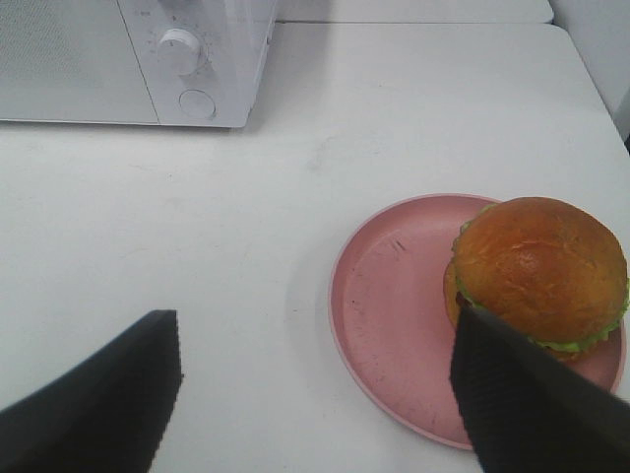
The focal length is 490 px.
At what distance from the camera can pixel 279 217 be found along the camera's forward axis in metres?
0.459

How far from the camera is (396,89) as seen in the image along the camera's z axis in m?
0.585

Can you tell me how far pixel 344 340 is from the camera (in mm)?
371

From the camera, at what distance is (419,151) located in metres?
0.513

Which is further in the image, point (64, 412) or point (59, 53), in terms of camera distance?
point (59, 53)

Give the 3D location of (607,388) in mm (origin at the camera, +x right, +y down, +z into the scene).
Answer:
(192, 112, 326)

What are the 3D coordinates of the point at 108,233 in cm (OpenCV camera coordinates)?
(-18.9, 1.4, 45.2)

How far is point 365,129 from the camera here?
0.539m

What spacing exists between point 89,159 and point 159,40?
15.5 cm

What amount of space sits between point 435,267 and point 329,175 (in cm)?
14.3

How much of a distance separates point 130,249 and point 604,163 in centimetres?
46.5

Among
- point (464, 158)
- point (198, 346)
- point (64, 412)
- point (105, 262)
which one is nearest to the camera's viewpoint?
point (64, 412)

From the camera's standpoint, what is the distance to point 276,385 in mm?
355

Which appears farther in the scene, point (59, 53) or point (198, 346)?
point (59, 53)

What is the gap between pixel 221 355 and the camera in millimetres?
371

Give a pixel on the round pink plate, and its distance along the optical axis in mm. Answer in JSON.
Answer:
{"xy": [394, 297], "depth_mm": 399}

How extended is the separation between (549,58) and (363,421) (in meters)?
0.508

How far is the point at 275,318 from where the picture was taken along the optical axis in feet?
1.277
